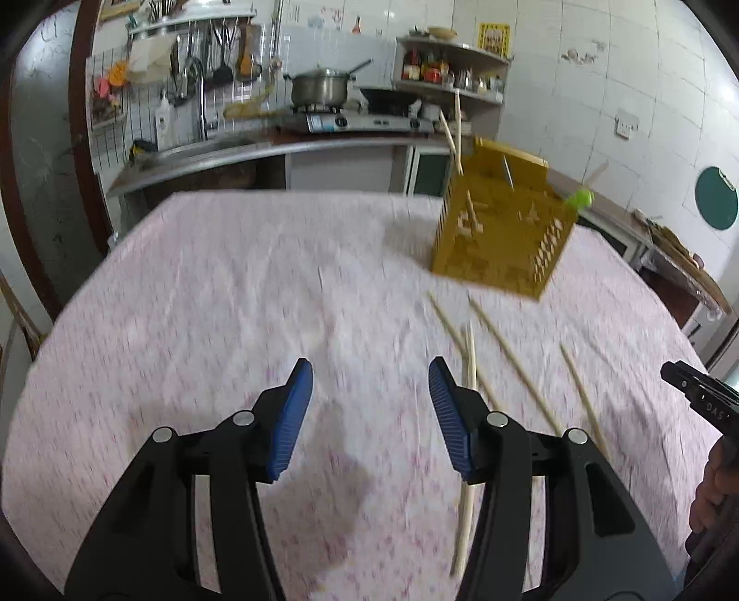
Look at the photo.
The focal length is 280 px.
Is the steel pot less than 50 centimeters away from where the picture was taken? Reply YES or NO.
NO.
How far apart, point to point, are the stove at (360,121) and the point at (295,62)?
59.4 centimeters or so.
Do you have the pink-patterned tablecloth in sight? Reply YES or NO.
YES.
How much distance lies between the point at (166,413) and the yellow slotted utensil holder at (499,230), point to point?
Around 36.2 centimeters, point to point.
